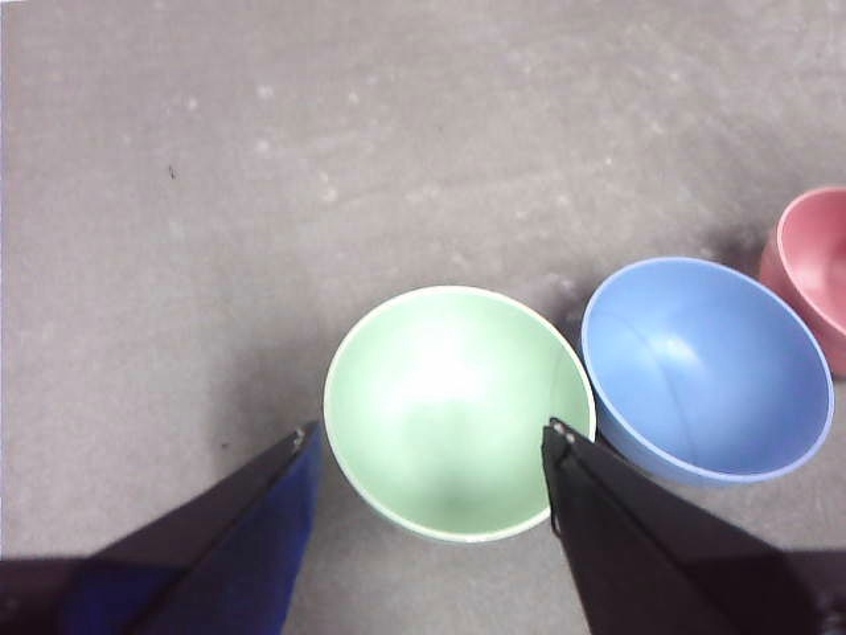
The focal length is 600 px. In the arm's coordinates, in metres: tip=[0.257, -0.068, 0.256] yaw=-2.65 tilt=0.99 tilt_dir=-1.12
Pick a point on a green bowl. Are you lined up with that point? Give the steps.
Green bowl: pixel (459, 412)
Going straight down, the gripper lands at: (406, 632)
Gap right in the image ≈ 0.033 m
Gap up in the image ≈ 0.129 m
Image right, in the arm's axes = (cos(yaw), sin(yaw)) = (cos(-2.65), sin(-2.65)) = (-0.882, -0.472)
Image up, in the arm's axes = (-sin(yaw), cos(yaw)) = (0.472, -0.882)
Move = gap right × image right + gap up × image up = 0.033 × (-0.882, -0.472) + 0.129 × (0.472, -0.882) = (0.032, -0.129) m
New position = tip + move = (0.257, -0.068) + (0.032, -0.129) = (0.289, -0.197) m
Length of the move = √(0.032² + (-0.129)²) = 0.133 m
Lined up (within 0.02 m)? 0.133 ≥ 0.02, so no
